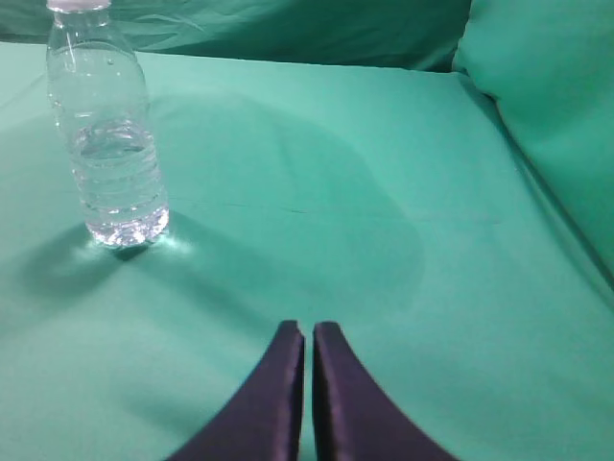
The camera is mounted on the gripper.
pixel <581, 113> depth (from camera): 36.8 centimetres
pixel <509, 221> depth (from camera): 38.1 centimetres
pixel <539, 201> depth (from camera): 40.5 centimetres
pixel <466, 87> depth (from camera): 60.3 centimetres
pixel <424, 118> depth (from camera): 53.0 centimetres
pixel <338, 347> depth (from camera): 10.0 centimetres
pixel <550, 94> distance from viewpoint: 41.2 centimetres
